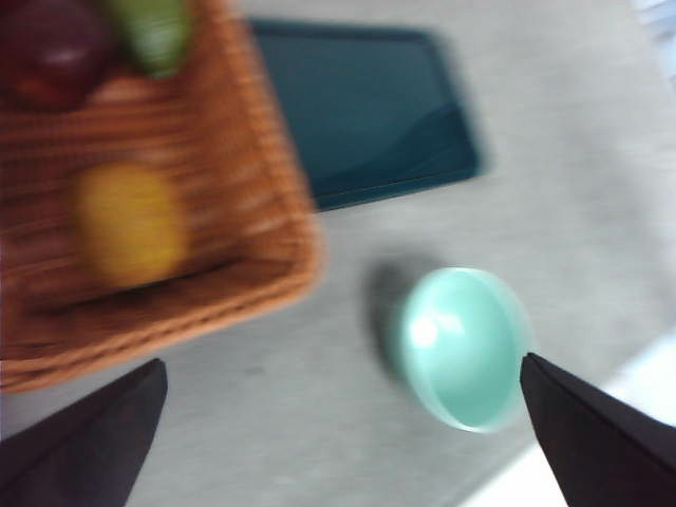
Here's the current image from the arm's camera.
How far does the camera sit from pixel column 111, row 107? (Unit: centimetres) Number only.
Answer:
31.1
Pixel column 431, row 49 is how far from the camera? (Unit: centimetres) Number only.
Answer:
49.7
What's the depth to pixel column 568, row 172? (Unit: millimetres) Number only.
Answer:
580
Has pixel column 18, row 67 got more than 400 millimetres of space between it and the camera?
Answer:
no
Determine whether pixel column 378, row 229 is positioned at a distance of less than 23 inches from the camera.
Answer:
yes
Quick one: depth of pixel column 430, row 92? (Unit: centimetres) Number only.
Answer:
48.1
